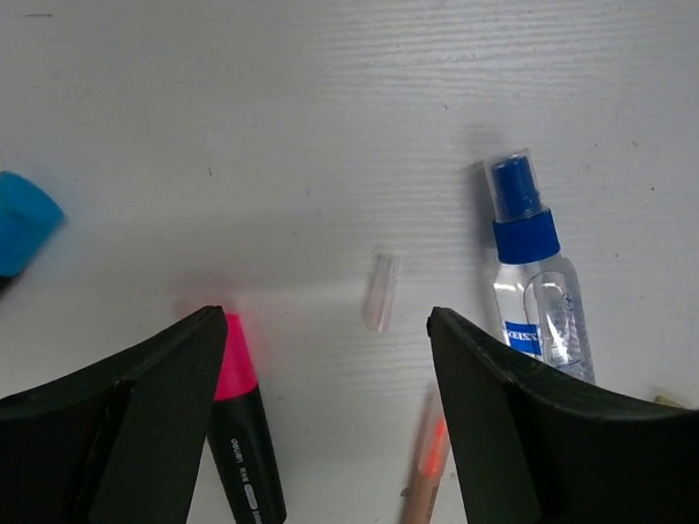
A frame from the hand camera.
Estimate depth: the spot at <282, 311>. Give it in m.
0.195 meters

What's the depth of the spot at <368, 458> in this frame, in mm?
213 millimeters

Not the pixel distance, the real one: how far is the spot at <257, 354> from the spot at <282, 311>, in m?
0.023 meters

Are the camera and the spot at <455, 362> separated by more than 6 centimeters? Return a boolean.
True

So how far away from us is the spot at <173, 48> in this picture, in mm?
169 millimeters

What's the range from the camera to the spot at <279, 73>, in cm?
17.3 centimeters

